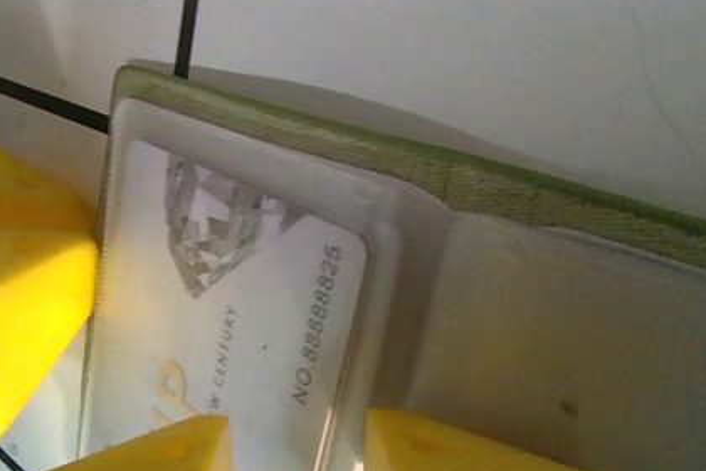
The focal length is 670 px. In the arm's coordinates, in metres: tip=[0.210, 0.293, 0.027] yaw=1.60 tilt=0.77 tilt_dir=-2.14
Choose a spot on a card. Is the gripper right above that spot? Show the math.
Card: pixel (232, 280)
Going straight down, the gripper lands at: (324, 431)
Error right in the image: about -0.017 m
Error up in the image: about 0.021 m
Image right, in the arm's axes = (cos(yaw), sin(yaw)) = (cos(1.60), sin(1.60)) = (-0.029, 1.000)
Image up, in the arm's axes = (-sin(yaw), cos(yaw)) = (-1.000, -0.029)
Move = error right * image right + error up * image up = -0.017 * (-0.029, 1.000) + 0.021 * (-1.000, -0.029) = (-0.021, -0.018) m
Target = tip + move = (0.210, 0.293) + (-0.021, -0.018) = (0.189, 0.275) m
Distance to move = sqrt((-0.021)^2 + (-0.018)^2) = 0.028 m
Lined up (within 0.02 m)? 0.028 >= 0.02, so no
